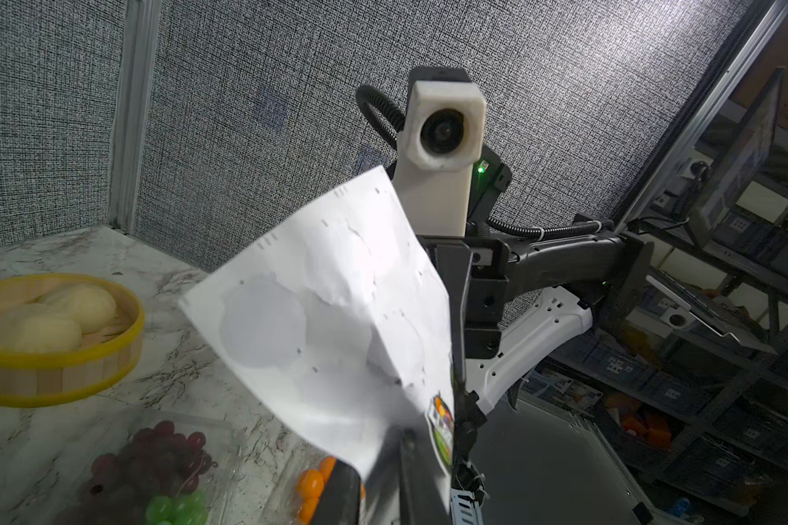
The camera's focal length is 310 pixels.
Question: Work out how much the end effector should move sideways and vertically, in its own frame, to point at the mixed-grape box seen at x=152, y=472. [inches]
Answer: The gripper should go 7.6 inches left and 7.0 inches down.

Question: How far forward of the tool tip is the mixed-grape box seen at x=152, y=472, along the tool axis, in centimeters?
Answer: Roughly 10.1 centimeters.

